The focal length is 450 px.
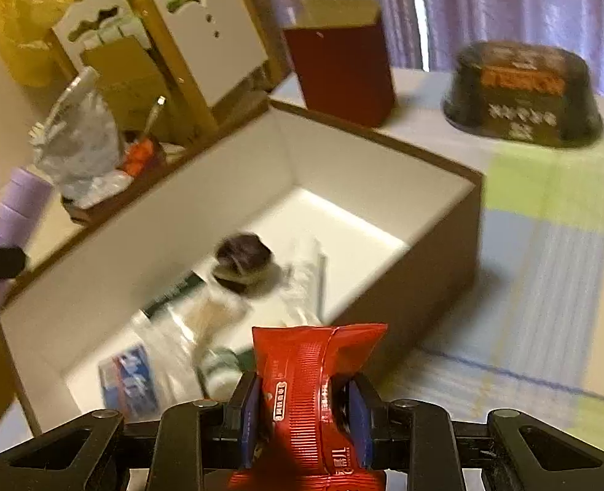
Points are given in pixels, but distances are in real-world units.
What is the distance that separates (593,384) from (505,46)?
40.7 centimetres

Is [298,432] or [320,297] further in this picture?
[320,297]

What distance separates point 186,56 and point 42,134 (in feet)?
1.386

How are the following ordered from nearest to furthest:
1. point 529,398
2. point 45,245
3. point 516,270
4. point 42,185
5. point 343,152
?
1. point 42,185
2. point 529,398
3. point 516,270
4. point 343,152
5. point 45,245

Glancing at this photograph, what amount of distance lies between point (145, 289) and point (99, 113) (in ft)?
2.852

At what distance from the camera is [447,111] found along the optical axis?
0.552 m

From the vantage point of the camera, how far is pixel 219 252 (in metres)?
0.431

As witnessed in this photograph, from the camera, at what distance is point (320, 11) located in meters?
0.524

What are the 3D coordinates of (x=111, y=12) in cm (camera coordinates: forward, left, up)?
(134.1, 65.1, 80.9)

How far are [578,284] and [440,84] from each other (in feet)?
1.271

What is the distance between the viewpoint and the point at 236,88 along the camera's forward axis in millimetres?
1315

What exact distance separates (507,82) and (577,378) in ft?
1.095

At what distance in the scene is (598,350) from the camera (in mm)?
304

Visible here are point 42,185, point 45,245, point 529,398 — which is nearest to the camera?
point 42,185

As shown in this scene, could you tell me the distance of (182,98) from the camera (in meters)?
1.159

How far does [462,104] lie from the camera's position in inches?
20.42

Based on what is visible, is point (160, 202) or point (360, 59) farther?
point (360, 59)

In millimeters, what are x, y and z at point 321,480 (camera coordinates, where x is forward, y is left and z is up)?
(112, -5, -63)

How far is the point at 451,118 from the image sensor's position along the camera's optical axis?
0.547m

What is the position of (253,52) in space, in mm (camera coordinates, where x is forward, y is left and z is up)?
(1311, 147, 588)

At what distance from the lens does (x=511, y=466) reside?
0.068 meters

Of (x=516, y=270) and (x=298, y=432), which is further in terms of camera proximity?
(x=516, y=270)

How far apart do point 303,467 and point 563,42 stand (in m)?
1.545
